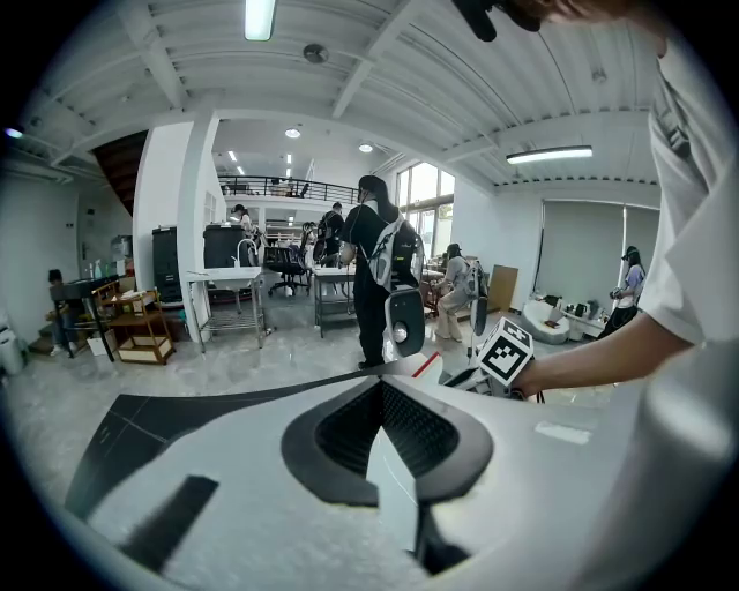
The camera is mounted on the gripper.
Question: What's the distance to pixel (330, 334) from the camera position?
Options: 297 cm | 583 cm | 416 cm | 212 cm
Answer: 212 cm

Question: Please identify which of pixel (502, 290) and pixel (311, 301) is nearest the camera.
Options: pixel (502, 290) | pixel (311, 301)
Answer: pixel (311, 301)

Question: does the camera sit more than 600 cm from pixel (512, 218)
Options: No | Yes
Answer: No

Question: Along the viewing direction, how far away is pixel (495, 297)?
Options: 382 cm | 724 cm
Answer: 382 cm

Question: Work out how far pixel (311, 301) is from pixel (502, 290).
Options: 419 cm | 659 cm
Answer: 419 cm

